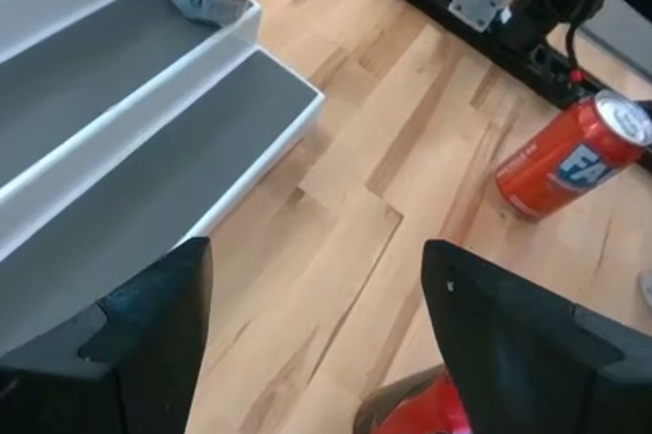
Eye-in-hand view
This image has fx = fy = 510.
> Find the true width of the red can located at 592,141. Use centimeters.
about 6.4 cm
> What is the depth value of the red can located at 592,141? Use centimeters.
about 39.8 cm
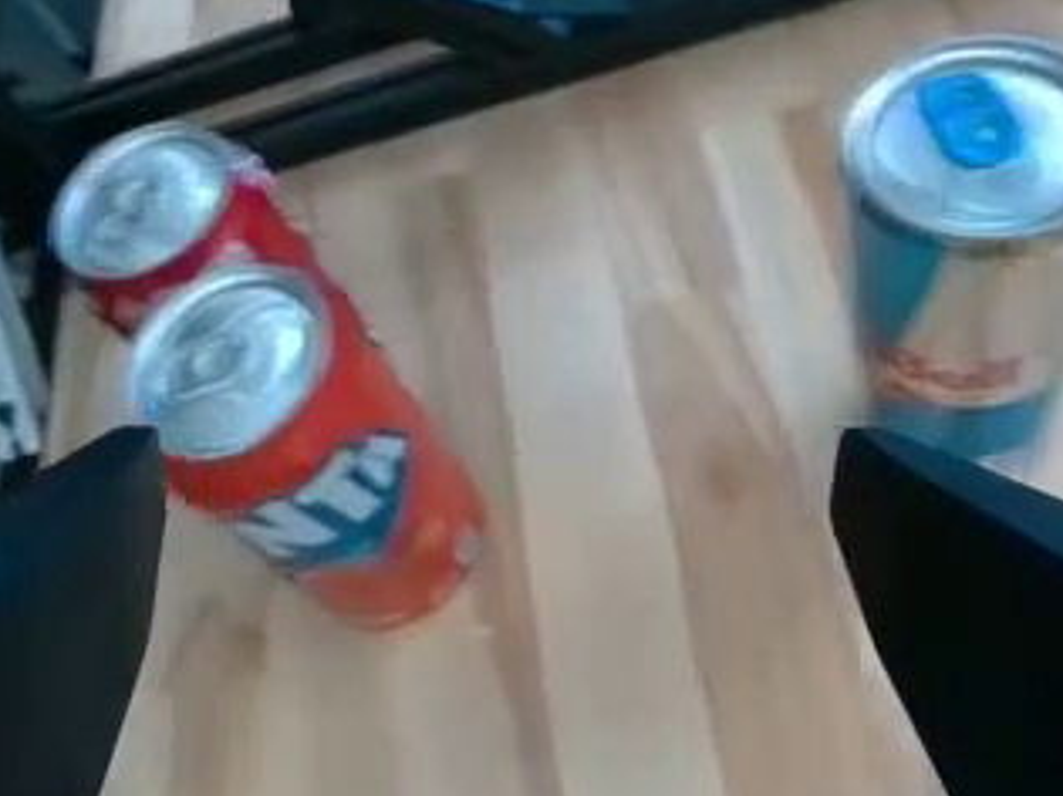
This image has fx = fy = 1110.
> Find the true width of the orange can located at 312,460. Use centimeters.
about 5.6 cm
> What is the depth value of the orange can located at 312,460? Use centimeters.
about 26.1 cm
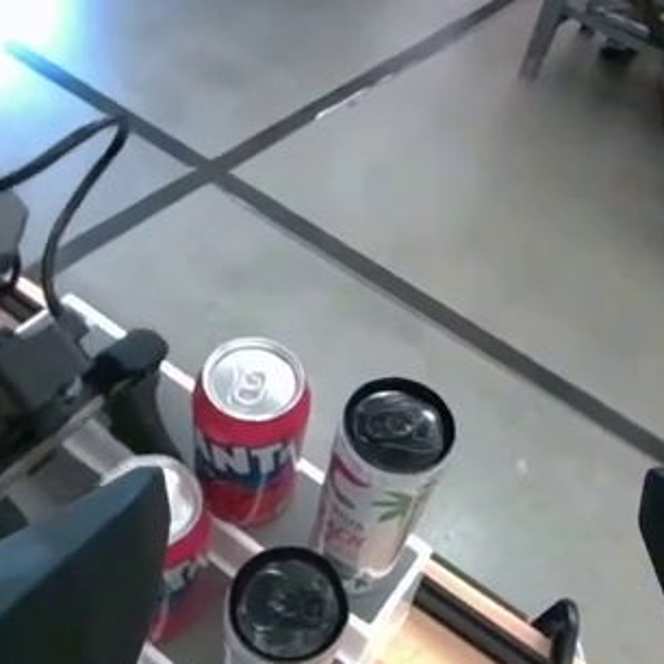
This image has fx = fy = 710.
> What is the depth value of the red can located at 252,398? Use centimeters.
about 37.3 cm
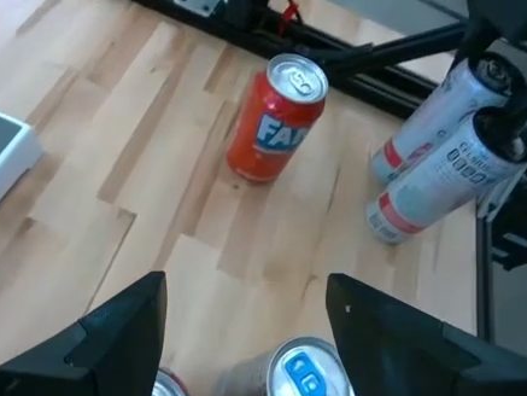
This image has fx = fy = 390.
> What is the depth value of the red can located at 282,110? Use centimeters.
about 31.9 cm
